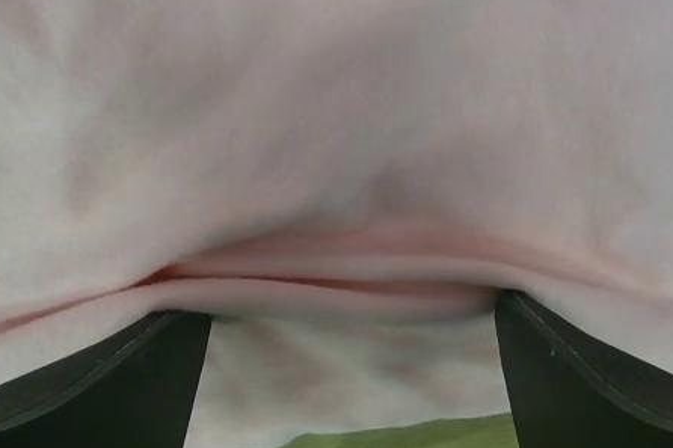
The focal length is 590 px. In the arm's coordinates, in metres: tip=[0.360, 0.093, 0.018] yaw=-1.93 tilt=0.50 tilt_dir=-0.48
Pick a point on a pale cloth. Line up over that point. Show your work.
Pale cloth: at (313, 103)
Where the gripper would land: (348, 306)
Offset right in the image ≈ -0.007 m
Offset up in the image ≈ 0.051 m
Image right, in the arm's axes = (cos(yaw), sin(yaw)) = (cos(-1.93), sin(-1.93)) = (-0.352, -0.936)
Image up, in the arm's axes = (-sin(yaw), cos(yaw)) = (0.936, -0.352)
Move = offset right * image right + offset up * image up = -0.007 * (-0.352, -0.936) + 0.051 * (0.936, -0.352) = (0.050, -0.011) m
Target = tip + move = (0.360, 0.093) + (0.050, -0.011) = (0.410, 0.082) m
Length of the move = sqrt(0.050^2 + (-0.011)^2) = 0.051 m
Lined up already (within 0.02 m)? 0.051 >= 0.02, so no
